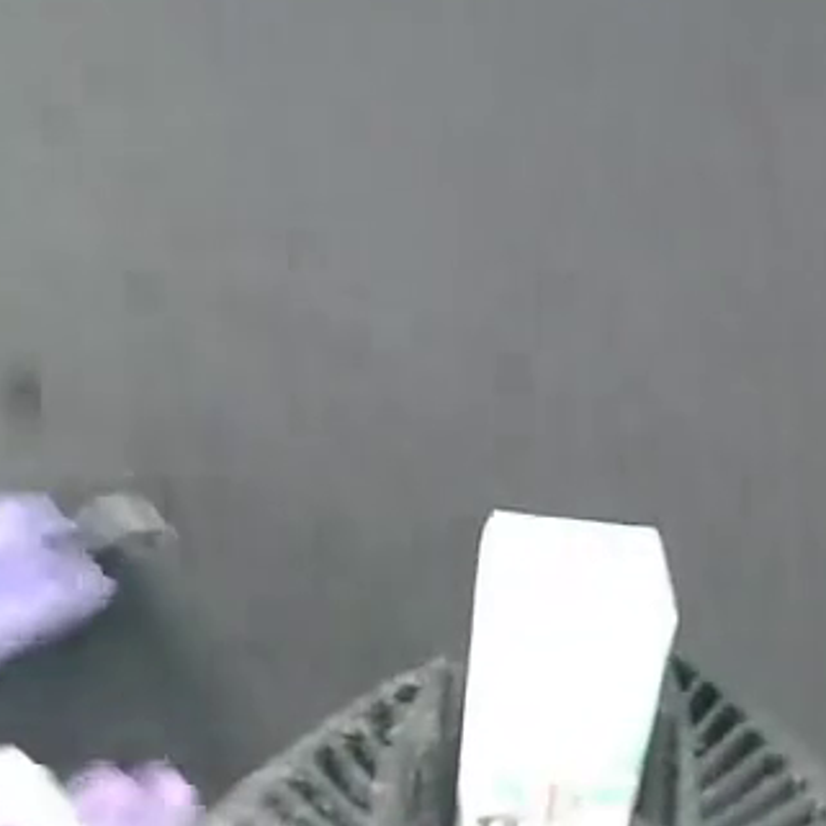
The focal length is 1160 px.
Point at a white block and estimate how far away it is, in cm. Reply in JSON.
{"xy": [546, 793], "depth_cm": 11.7}
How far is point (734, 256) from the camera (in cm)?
25.8
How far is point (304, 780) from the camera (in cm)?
10.6
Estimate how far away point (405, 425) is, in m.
0.262
